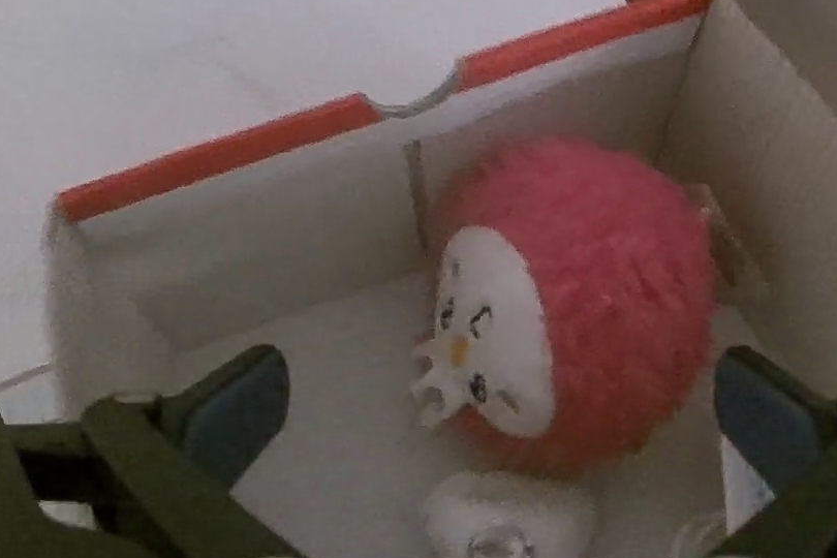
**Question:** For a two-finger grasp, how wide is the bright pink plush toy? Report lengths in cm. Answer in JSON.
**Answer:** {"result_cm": 7.5}

